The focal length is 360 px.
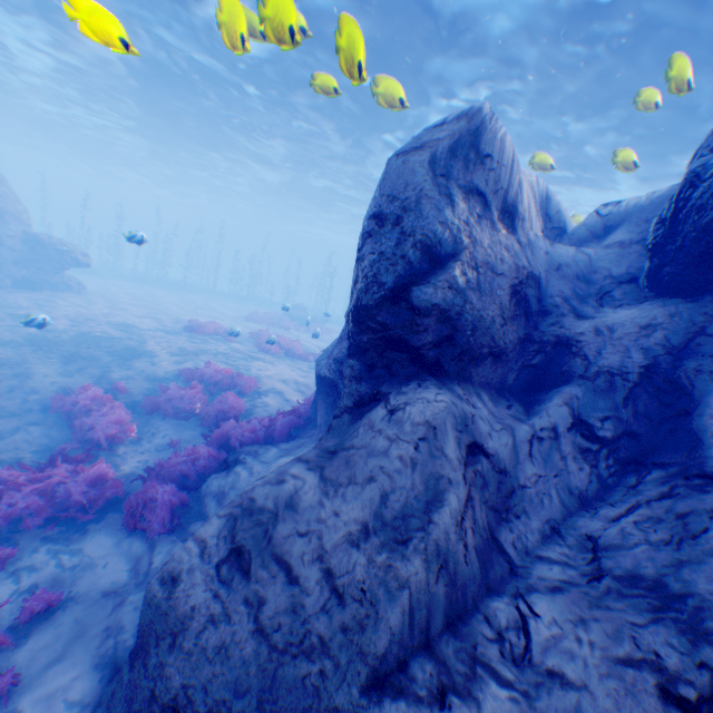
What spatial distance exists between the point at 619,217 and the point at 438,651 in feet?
23.5

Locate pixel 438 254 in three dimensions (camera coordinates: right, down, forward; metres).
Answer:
(1.04, -1.29, 4.52)

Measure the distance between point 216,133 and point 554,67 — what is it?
22492mm

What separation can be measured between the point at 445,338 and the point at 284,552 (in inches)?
121

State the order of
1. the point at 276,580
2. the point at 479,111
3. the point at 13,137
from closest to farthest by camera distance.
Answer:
1. the point at 276,580
2. the point at 479,111
3. the point at 13,137

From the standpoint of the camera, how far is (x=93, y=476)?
7090 millimetres

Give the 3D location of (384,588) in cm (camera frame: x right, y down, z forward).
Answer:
(25, 208, 320)

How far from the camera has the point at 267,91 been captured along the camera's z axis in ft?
60.2

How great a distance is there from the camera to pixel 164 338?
1567cm

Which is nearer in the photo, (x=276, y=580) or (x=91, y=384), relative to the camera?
(x=276, y=580)

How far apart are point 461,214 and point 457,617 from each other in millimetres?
4601

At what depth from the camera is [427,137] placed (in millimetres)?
4781

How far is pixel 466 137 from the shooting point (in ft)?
15.5

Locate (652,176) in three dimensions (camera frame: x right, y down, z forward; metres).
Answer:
(15.05, -9.16, 18.14)

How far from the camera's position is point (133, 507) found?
6.47m

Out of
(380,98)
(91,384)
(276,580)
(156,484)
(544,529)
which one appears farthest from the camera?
(91,384)

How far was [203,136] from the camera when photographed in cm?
2709

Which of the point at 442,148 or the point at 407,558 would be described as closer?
the point at 407,558

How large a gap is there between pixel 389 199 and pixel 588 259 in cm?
359

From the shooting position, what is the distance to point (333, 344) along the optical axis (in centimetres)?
876

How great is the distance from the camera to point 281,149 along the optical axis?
26.2m

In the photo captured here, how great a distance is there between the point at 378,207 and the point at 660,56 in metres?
12.9

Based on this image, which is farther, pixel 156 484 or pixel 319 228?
pixel 319 228
